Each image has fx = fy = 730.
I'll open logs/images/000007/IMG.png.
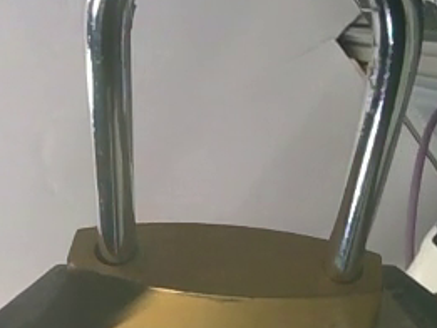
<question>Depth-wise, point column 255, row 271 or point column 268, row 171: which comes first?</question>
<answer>Of point column 255, row 271 and point column 268, row 171, the shallower in depth is point column 255, row 271.</answer>
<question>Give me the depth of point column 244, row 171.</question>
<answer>In camera coordinates, point column 244, row 171 has a depth of 30.6 in.</answer>
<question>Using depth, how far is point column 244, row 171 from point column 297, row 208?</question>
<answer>The straight-line distance between point column 244, row 171 and point column 297, row 208 is 3.2 in.</answer>
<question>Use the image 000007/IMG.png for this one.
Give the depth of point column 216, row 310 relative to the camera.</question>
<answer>The distance between the lens and point column 216, row 310 is 5.2 in.</answer>
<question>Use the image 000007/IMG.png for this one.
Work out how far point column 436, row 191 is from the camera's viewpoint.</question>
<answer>The z-distance from the camera to point column 436, row 191 is 34.4 in.</answer>
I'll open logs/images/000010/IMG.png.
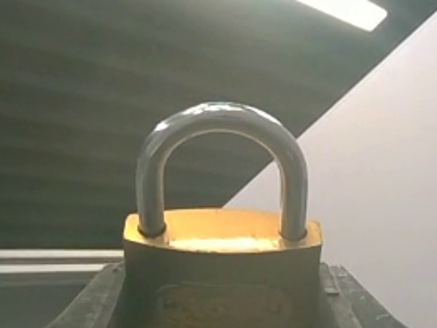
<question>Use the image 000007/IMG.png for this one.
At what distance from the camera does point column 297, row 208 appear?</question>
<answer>The camera is separated from point column 297, row 208 by 32.0 in.</answer>
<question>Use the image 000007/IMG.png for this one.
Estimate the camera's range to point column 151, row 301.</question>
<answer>Measured from the camera, point column 151, row 301 is 5.3 in away.</answer>
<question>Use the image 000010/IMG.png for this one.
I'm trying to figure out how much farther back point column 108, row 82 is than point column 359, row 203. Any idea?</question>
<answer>Point column 108, row 82 sits deeper in the scene than point column 359, row 203, by 86.1 in.</answer>
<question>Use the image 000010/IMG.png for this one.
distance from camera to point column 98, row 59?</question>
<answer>Looking through the camera, point column 98, row 59 is about 113.8 in away.</answer>
